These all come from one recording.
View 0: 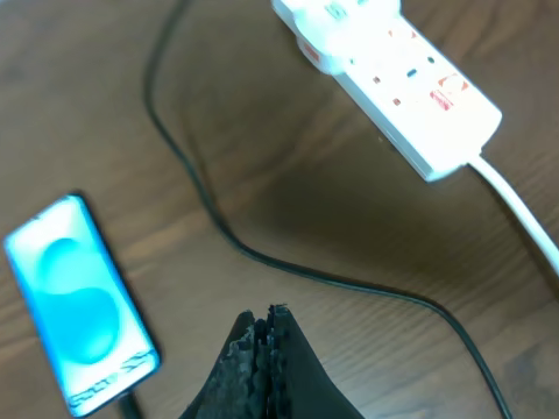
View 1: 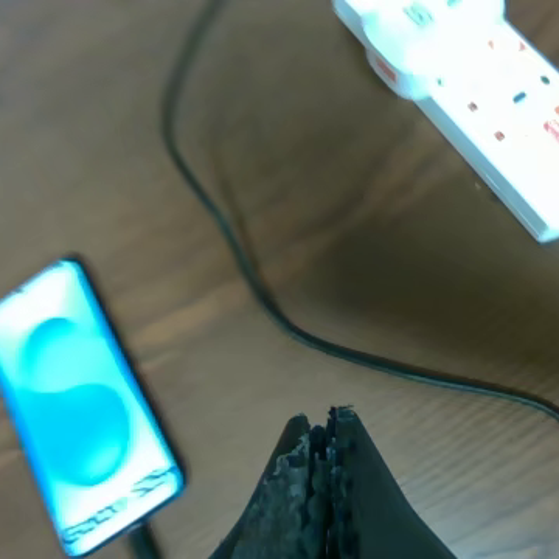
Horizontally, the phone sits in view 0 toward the left.
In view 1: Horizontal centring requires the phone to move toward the right.
